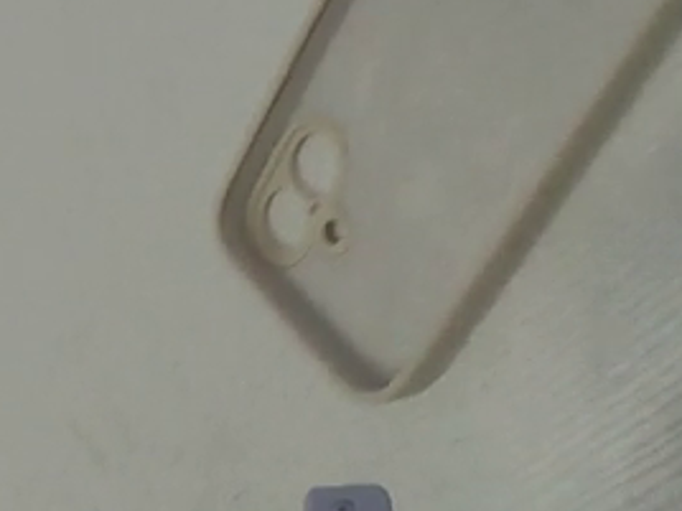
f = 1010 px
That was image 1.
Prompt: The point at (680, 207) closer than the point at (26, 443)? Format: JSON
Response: {"result": true}

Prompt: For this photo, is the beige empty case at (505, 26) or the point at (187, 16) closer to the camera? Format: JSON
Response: {"result": "beige empty case at (505, 26)"}

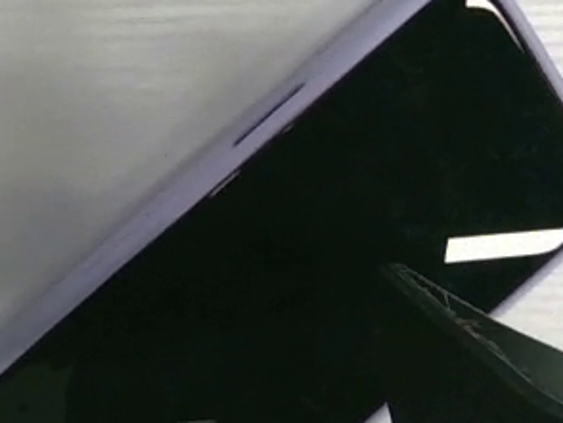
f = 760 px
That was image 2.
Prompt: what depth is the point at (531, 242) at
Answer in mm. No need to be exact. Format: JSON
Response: {"result_mm": 179}

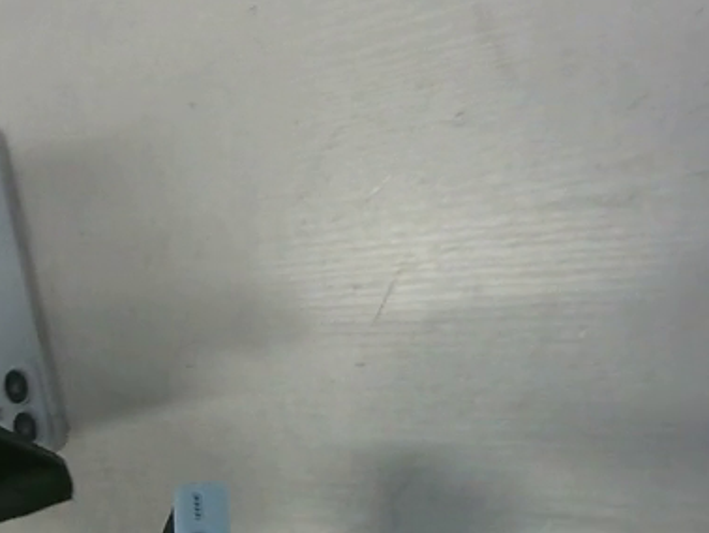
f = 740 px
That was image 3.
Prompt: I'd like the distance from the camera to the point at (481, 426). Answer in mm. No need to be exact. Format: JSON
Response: {"result_mm": 245}

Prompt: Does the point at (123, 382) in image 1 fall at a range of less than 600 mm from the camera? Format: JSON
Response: {"result": true}

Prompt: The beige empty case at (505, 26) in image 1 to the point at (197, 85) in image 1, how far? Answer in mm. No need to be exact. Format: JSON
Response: {"result_mm": 93}

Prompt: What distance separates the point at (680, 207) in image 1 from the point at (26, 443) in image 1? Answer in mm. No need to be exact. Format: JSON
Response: {"result_mm": 238}

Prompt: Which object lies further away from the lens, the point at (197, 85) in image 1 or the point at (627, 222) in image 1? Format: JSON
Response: {"result": "point at (197, 85) in image 1"}

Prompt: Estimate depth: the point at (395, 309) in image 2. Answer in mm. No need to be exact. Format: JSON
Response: {"result_mm": 139}

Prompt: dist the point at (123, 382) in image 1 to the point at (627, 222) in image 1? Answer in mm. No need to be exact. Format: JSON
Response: {"result_mm": 166}

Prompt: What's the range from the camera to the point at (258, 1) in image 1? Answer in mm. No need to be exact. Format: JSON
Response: {"result_mm": 242}

